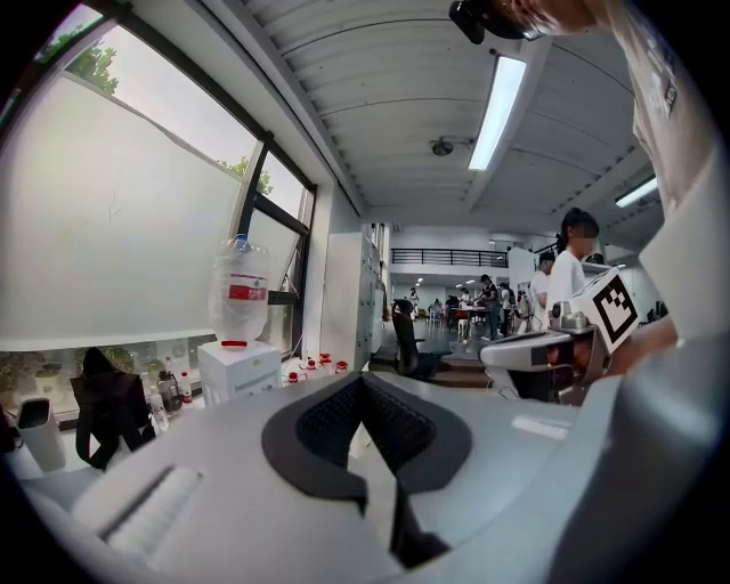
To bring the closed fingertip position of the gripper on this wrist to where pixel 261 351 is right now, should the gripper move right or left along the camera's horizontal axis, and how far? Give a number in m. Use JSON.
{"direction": "left", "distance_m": 0.449}

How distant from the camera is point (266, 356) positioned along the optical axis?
0.680 metres

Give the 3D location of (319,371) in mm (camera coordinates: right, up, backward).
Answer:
(-376, -731, -1436)

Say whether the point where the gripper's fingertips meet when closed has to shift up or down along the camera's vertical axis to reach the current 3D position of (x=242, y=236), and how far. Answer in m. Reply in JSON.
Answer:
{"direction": "up", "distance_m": 0.310}

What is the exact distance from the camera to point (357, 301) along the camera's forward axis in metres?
1.767

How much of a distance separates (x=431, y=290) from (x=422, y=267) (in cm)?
72.5

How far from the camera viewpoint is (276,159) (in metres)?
1.427

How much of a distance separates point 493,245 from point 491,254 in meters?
0.311

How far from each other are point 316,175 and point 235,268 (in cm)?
182.6

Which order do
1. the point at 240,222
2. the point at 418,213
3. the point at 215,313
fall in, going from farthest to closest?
the point at 418,213 → the point at 240,222 → the point at 215,313

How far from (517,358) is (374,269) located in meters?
2.262

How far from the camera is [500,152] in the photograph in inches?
48.35

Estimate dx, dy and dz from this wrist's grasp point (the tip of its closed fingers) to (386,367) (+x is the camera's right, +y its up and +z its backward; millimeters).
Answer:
(355, -1123, -2336)

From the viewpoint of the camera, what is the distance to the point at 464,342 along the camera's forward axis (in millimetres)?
3259

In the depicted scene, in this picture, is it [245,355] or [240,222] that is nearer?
[245,355]

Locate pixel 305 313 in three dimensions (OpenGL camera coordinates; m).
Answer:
(-0.658, -0.270, -1.930)

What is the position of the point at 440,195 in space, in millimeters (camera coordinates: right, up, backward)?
(1298, 1555, -2485)

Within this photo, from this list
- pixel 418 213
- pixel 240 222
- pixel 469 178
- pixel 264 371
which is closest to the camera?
pixel 264 371

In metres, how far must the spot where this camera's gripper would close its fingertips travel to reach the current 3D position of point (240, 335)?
0.735

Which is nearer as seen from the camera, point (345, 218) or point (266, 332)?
point (266, 332)

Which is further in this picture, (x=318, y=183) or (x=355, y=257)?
(x=318, y=183)

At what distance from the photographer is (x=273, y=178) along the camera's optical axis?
1.454m

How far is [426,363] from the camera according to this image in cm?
160.8

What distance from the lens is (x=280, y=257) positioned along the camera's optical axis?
169.5cm

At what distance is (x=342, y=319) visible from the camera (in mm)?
1799

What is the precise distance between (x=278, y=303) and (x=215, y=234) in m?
0.862

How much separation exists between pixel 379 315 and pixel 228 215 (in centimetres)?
236.3
